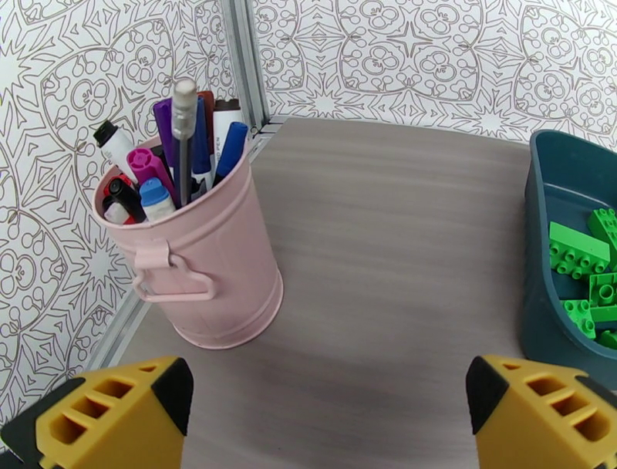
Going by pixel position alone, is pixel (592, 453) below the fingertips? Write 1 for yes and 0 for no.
1
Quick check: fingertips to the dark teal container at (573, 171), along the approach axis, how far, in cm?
19.2 cm
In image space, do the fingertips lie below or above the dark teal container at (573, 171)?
Below
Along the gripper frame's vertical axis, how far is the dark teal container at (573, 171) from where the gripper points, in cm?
Up: 2.3 cm
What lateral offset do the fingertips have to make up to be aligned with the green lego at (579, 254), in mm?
Right: 199 mm
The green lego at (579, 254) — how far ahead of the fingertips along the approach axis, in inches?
3.7 in
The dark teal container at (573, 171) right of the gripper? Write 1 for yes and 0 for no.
1
